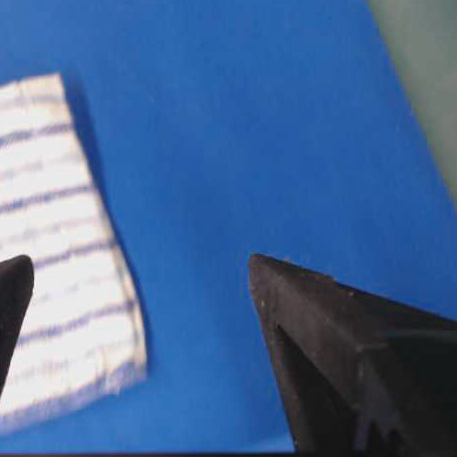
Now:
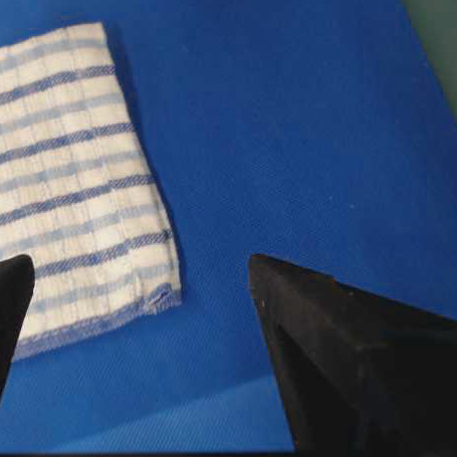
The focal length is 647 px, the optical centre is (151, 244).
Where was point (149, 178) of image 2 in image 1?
[112, 243]
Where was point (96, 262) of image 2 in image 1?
[55, 335]
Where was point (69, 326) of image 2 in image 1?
[26, 408]
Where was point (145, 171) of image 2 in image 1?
[108, 236]
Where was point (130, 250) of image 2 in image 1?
[92, 321]
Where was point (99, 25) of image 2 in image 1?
[56, 78]
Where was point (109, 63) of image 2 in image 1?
[67, 119]
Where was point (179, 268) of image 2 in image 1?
[145, 339]
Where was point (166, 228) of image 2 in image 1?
[131, 297]
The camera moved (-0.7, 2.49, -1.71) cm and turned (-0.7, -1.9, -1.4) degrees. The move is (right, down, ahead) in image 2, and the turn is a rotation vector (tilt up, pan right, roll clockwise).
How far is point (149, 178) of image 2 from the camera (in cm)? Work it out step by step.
In image 1: (112, 243)
Lens distortion: small
With the camera's turn undone = (112, 243) rotated by (0.7, 1.9, 1.4) degrees = (134, 234)
Disparity in y = 234 - 178 = 56 px
Pixels from centre = 234 - 244 = -10 px
Depth = (focal length * move down - pixels from centre * move ahead) / disparity = (647 * 2.49 - (-10) * (-1.71)) / 56 = (1611.03 - 17.1) / 56 = 1593.93 / 56 = 28.5 cm
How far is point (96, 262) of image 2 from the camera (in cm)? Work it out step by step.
In image 1: (55, 335)
Lens distortion: small
With the camera's turn undone = (55, 335) rotated by (0.7, 1.9, 1.4) degrees = (75, 324)
Disparity in y = 324 - 262 = 62 px
Pixels from centre = 324 - 244 = 80 px
Depth = (focal length * move down - pixels from centre * move ahead) / disparity = (647 * 2.49 - 80 * (-1.71)) / 62 = (1611.03 - (-136.8)) / 62 = 1747.83 / 62 = 28.2 cm
